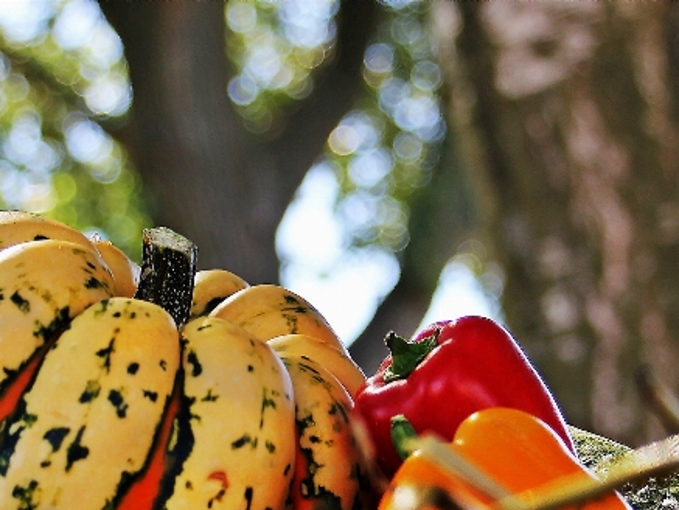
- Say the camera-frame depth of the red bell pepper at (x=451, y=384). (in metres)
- Approximately 0.556 metres
